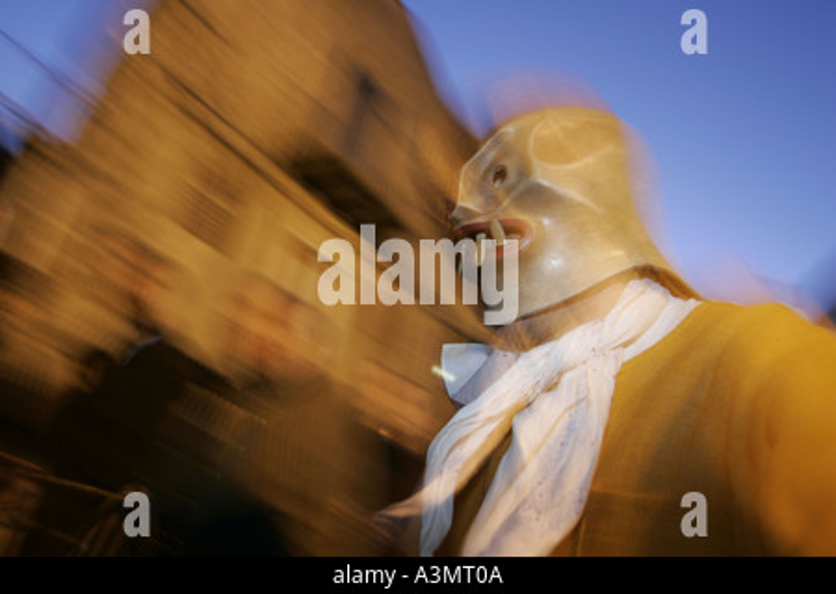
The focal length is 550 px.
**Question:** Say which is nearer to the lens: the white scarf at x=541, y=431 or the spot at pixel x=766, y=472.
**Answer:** spot at pixel x=766, y=472

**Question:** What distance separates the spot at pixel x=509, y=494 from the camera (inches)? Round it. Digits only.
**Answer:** 27

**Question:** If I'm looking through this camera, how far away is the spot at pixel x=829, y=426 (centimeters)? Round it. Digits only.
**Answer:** 57

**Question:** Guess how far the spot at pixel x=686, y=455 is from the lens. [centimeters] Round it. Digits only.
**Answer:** 65

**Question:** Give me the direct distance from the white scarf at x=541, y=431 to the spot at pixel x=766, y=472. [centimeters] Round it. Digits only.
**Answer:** 25

